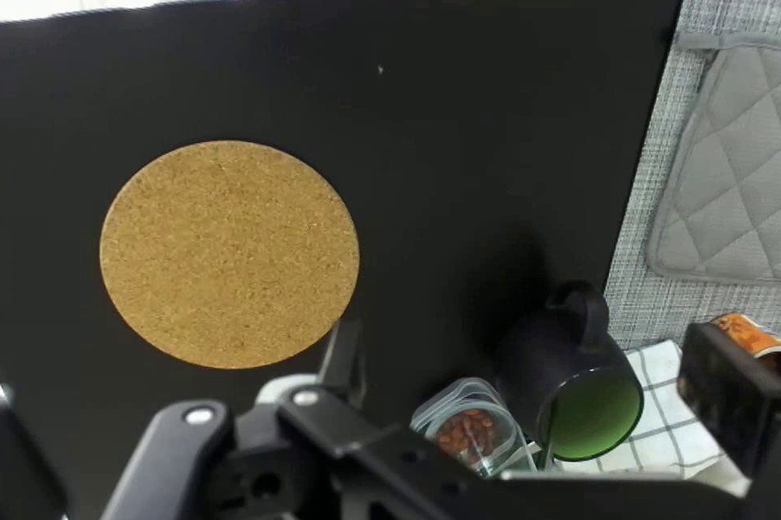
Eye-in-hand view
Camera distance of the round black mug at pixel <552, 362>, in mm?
about 447mm
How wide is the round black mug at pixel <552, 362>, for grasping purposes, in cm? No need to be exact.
about 10cm
